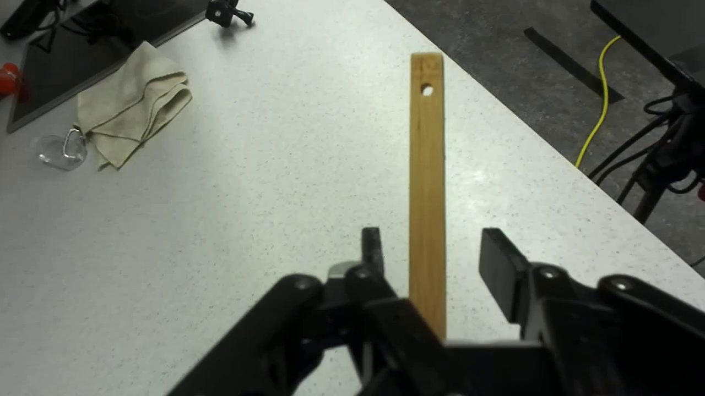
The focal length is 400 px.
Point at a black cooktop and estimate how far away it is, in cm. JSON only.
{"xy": [81, 50], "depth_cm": 71.0}
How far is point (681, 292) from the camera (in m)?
0.24
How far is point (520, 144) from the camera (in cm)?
32.9
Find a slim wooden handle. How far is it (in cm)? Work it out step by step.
Location: (427, 177)
Edges: (410, 197), (444, 197)
Span in the image = 444 - 410 = 34 px
True span ≈ 1.3 cm
Distance = focal length × true span / span in the image = 400 × 1.3 / 34 = 15.3 cm
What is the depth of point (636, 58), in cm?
140.3
